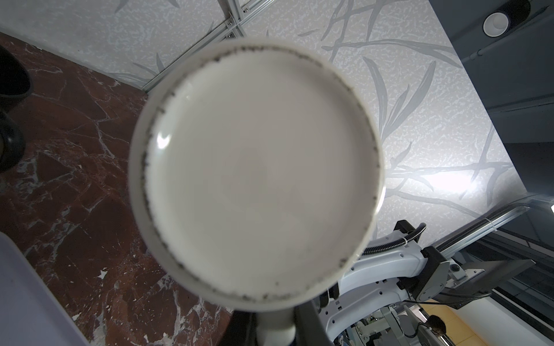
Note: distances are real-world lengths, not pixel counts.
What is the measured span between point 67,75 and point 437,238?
1.153 meters

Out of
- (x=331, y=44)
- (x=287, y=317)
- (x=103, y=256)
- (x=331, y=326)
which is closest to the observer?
(x=287, y=317)

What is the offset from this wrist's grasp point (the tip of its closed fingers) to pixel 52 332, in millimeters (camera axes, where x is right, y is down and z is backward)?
(-221, 98, -98)

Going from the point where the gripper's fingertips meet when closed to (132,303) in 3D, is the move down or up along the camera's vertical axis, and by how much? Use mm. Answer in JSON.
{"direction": "down", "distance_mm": 121}

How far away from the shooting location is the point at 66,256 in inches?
9.26

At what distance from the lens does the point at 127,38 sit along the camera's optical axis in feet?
1.646

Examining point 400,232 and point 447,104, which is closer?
point 400,232

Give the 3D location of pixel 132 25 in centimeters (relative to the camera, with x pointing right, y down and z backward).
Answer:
(-35.6, -34.2, -48.2)

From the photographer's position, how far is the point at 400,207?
718 millimetres

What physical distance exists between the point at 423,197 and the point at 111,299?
2.906 feet

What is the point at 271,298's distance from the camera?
56 mm

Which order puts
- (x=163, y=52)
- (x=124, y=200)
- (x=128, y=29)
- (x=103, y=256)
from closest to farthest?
1. (x=103, y=256)
2. (x=124, y=200)
3. (x=128, y=29)
4. (x=163, y=52)

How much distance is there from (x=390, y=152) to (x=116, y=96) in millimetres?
847

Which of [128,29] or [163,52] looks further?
[163,52]

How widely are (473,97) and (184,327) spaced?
1018 millimetres

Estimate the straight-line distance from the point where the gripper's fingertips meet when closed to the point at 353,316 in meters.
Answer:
0.390

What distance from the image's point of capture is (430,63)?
2.166ft

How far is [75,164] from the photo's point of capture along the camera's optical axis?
0.304m

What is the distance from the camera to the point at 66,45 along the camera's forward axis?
0.427 meters

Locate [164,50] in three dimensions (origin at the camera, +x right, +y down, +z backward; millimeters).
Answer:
(-348, -355, -601)

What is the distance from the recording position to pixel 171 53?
63.0 centimetres

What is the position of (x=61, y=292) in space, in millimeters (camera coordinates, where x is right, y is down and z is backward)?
(-238, 125, -215)

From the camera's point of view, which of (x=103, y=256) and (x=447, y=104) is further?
(x=447, y=104)

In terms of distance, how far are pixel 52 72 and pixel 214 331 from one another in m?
0.545

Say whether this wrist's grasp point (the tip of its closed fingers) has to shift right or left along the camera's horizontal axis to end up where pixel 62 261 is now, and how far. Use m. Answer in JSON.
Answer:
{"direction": "left", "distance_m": 0.252}

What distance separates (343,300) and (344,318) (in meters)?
0.030

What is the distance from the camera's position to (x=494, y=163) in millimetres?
685
